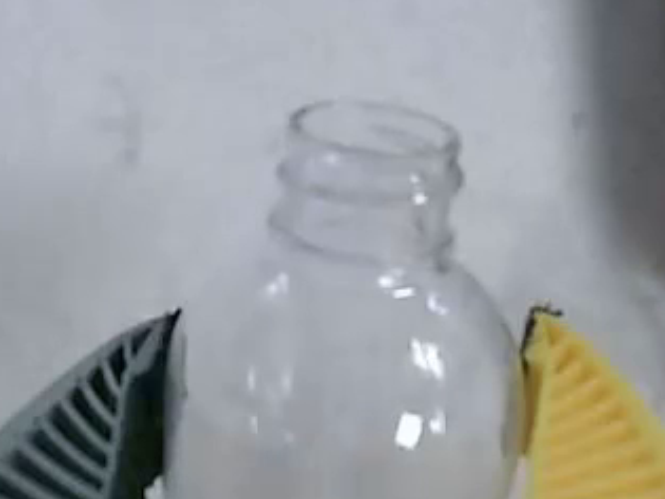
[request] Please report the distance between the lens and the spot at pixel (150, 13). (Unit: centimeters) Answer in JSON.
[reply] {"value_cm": 26.6}
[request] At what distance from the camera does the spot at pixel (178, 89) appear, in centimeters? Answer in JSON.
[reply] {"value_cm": 25.7}
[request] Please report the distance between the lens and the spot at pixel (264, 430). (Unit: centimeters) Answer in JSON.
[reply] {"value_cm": 11.9}
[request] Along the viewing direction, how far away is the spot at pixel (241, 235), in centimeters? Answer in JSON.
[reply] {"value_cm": 24.2}
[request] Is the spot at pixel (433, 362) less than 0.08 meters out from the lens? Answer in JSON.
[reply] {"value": false}
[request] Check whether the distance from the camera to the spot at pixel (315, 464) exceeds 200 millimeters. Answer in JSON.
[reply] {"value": false}
